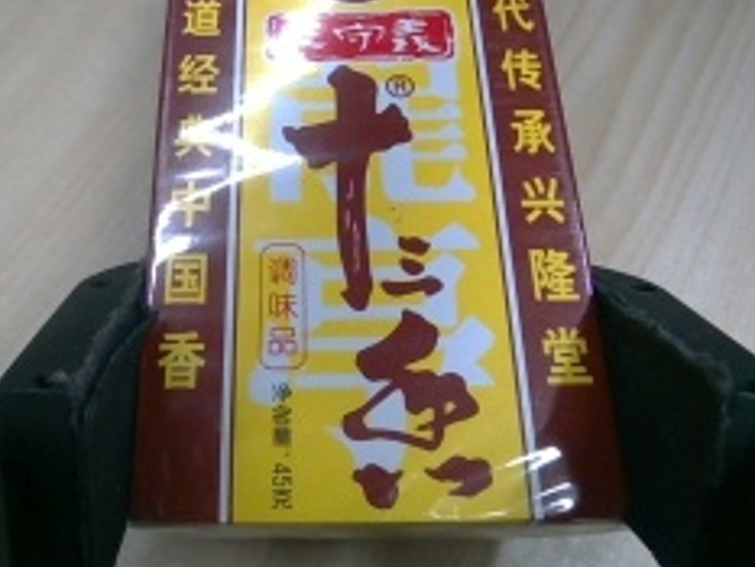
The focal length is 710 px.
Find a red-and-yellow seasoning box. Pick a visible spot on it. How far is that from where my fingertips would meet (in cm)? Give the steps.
Where the fingertips would meet: at (361, 315), depth: about 11.4 cm
Red-and-yellow seasoning box: at (374, 383), depth: about 7.7 cm
Ahead = object depth - fingertip depth = 7.7 - 11.4 = -3.7 cm
Right of the fingertips: about -0.2 cm
Down from the fingertips: about 0.5 cm
Total distance = sqrt(ahead^2 + right^2 + down^2) = sqrt((-3.7)^2 + (-0.2)^2 + 0.5^2) = 3.7 cm
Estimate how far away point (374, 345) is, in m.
0.079
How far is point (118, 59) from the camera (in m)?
0.158
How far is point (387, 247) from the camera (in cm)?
8.3
